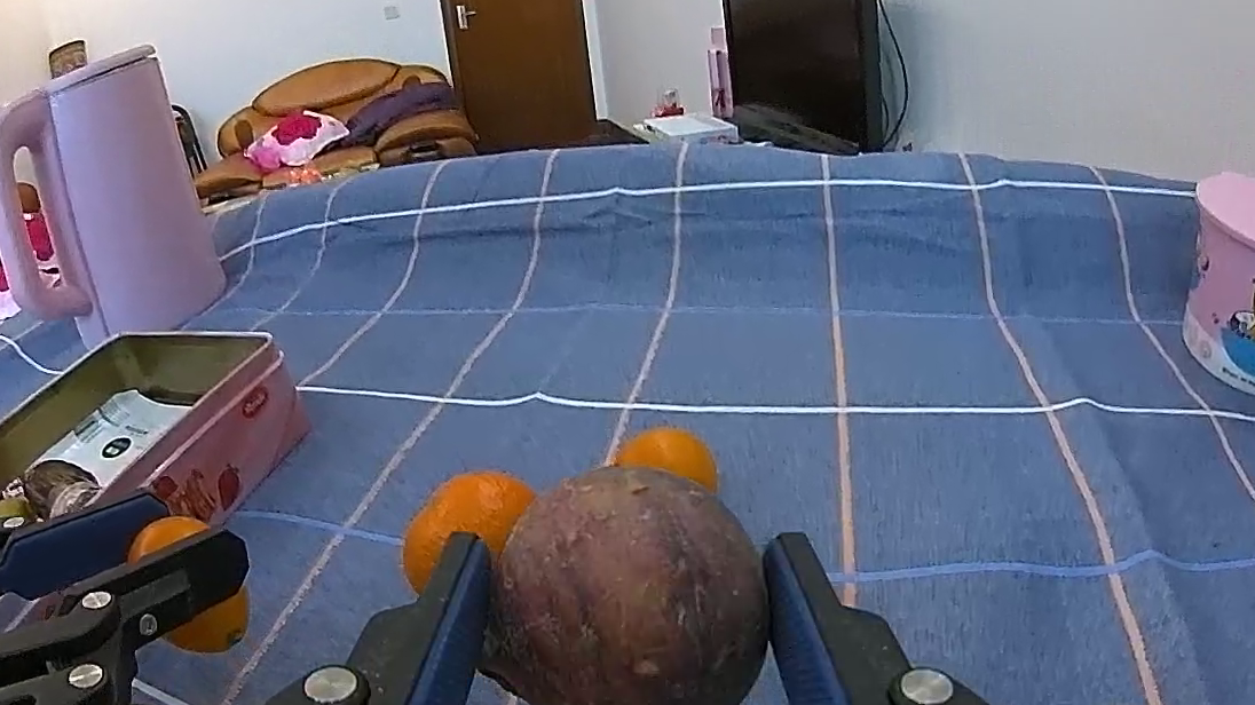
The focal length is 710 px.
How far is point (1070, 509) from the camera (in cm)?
20.2
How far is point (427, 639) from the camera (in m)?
0.087
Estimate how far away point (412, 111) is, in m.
3.367
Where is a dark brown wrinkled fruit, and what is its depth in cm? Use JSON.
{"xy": [629, 588], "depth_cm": 9.8}
